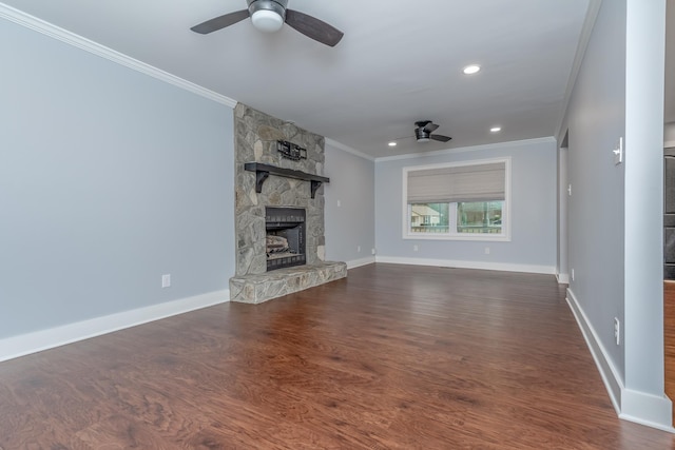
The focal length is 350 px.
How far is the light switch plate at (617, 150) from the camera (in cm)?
169.3
